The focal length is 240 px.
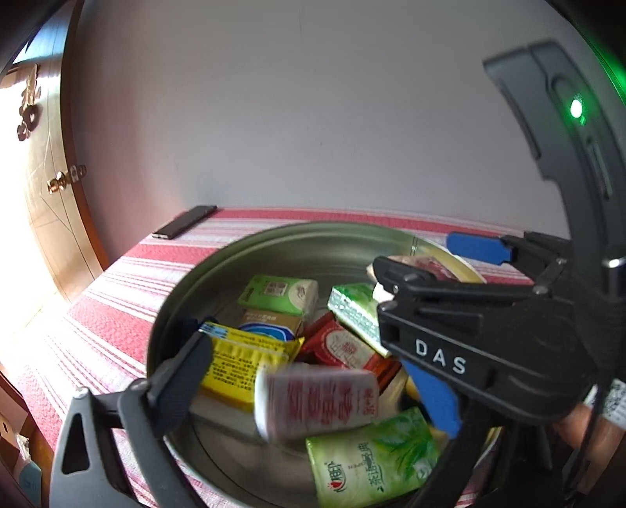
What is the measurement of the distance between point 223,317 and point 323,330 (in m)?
0.09

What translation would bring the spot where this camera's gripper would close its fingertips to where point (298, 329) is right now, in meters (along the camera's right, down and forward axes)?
(-0.005, 0.011, 0.040)

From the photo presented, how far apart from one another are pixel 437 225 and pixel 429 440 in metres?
0.36

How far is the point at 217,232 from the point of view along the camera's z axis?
38.8cm

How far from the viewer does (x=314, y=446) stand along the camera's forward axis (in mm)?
94

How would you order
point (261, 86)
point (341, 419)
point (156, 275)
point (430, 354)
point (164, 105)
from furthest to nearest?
point (164, 105)
point (261, 86)
point (156, 275)
point (341, 419)
point (430, 354)

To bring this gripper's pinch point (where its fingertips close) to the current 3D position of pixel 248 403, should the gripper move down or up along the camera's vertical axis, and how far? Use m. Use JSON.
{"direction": "down", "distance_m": 0.037}

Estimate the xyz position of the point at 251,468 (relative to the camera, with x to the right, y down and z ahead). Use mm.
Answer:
(-33, 121, 103)

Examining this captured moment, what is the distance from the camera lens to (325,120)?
0.36 metres

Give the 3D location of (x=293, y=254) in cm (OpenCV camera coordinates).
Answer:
(-1.3, -1.3, 24.1)

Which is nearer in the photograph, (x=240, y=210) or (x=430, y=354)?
(x=430, y=354)

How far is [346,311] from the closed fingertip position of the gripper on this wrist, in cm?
5.3

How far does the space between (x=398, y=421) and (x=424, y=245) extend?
16.2cm

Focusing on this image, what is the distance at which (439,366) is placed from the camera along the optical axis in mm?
61

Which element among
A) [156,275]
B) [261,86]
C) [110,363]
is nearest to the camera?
[110,363]

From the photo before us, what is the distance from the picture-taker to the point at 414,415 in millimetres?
104

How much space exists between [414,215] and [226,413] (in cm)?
42.4

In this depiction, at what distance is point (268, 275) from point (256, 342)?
10.1cm

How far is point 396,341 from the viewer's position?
0.08 m

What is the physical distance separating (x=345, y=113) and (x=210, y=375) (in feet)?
1.35

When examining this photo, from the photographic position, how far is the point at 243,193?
1.557 feet

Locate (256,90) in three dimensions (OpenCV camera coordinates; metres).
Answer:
(-0.091, -0.323, 0.345)

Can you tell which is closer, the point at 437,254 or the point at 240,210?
the point at 437,254

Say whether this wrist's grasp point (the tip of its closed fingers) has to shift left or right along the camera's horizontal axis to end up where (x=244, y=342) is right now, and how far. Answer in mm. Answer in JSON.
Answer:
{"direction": "left", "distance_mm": 38}

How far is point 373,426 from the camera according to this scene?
101mm

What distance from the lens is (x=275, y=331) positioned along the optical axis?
0.17 m
